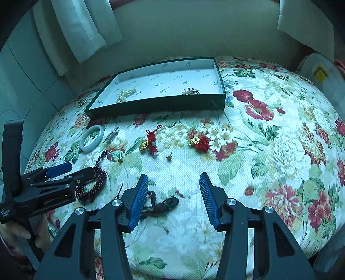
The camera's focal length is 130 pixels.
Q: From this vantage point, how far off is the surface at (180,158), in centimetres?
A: 18.7 centimetres
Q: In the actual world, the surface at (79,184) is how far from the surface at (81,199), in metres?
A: 0.063 metres
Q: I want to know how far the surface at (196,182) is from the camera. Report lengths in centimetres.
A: 16.2 centimetres
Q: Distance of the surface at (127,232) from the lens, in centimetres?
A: 6.1 centimetres
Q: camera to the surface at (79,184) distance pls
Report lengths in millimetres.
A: 136 millimetres
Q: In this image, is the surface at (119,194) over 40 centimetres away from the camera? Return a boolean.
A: false
